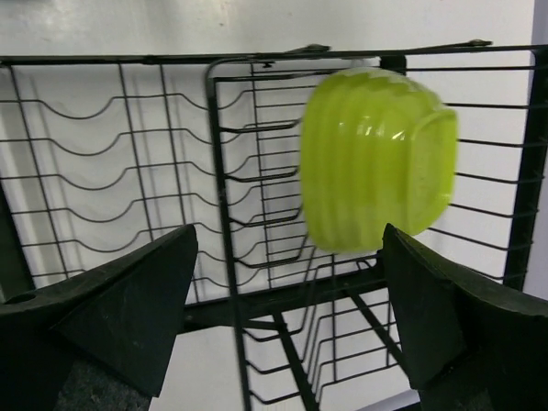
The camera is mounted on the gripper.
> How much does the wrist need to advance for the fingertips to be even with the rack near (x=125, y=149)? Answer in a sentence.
Ignoring sideways offset, the rack near (x=125, y=149) is ahead of the fingertips along the gripper's axis by 18.2 cm.
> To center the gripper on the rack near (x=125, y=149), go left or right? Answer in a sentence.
In this image, the rack near (x=125, y=149) sits on the gripper's left.
